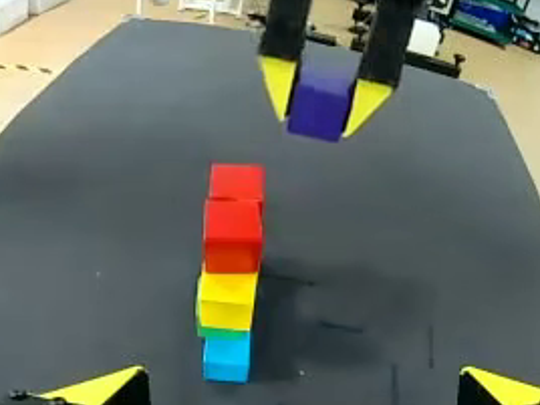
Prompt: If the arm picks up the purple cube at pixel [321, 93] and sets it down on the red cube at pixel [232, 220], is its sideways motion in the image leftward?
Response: yes

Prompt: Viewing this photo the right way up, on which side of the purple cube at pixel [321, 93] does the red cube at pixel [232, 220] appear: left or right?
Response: left

